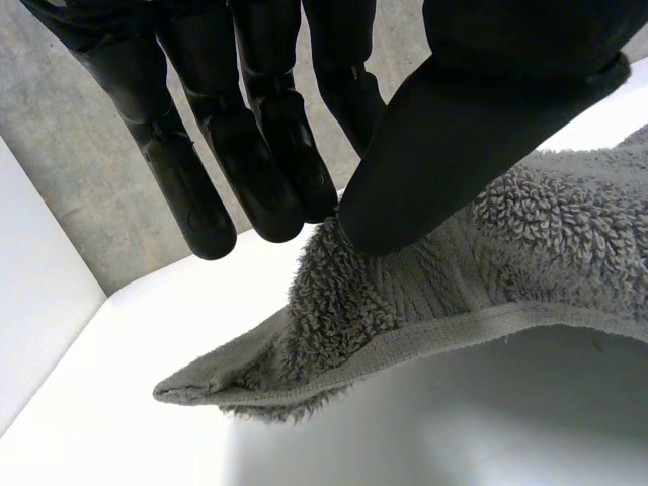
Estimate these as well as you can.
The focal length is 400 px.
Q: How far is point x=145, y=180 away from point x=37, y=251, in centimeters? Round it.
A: 17
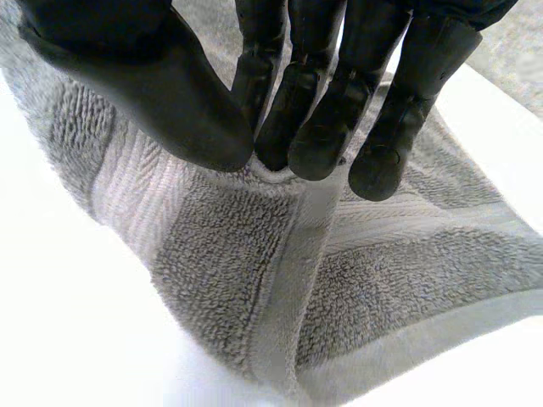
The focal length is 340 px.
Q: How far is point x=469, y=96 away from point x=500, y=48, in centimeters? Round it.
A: 13
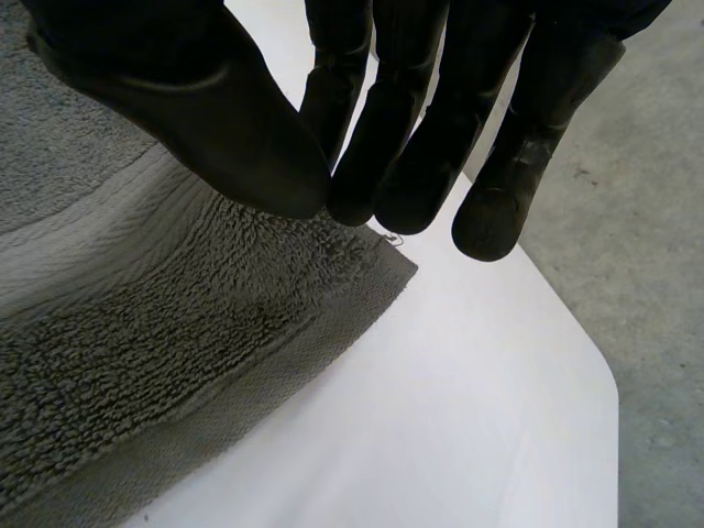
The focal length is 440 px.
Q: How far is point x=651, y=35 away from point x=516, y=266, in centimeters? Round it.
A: 26
